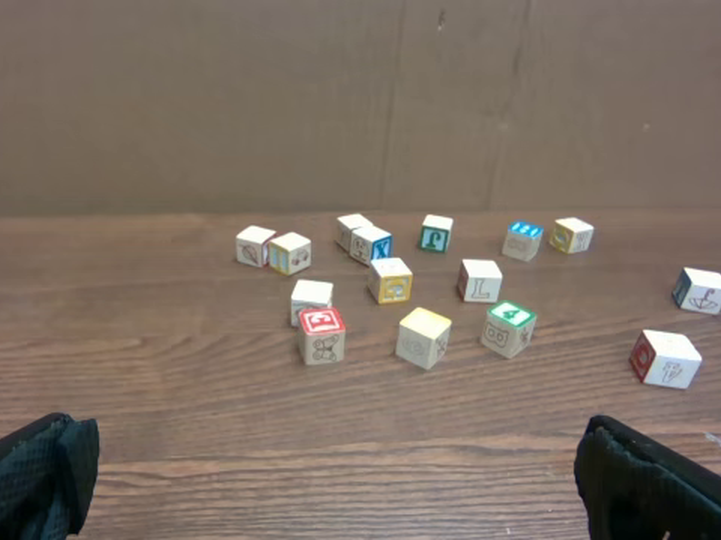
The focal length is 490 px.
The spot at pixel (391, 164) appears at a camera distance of 62.2 cm.
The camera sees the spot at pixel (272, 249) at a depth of 47.6 cm.
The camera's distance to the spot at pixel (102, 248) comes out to 50.3 cm.
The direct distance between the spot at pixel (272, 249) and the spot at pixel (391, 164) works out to 22.3 cm.
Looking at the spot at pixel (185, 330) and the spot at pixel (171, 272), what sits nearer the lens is the spot at pixel (185, 330).
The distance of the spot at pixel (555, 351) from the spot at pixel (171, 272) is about 35.5 cm.
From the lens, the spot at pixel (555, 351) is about 41.0 cm away.
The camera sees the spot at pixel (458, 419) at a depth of 33.6 cm.
